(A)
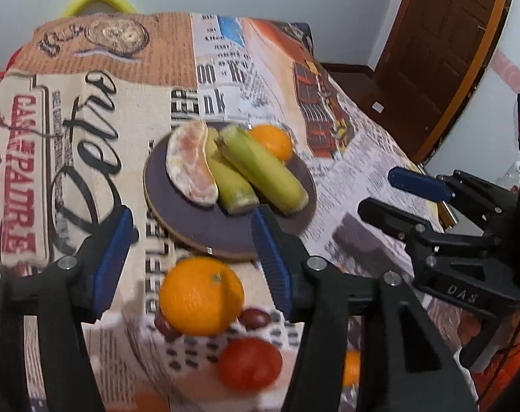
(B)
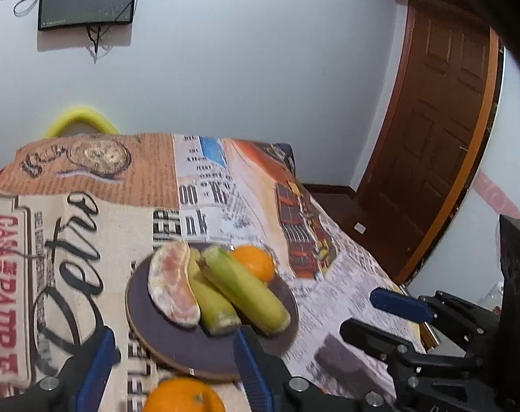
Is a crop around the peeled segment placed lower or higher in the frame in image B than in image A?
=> lower
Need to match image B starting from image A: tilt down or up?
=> up
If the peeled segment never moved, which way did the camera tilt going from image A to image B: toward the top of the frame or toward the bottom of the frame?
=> toward the top of the frame
